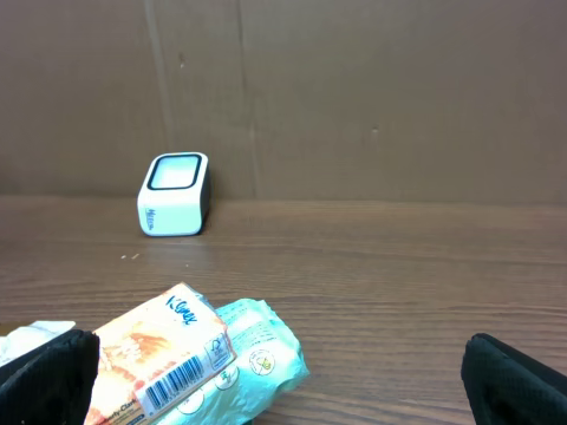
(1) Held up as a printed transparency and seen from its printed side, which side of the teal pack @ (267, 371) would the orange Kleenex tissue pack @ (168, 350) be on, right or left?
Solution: left
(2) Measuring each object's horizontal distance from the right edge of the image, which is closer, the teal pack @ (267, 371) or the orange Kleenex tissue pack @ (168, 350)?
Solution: the teal pack
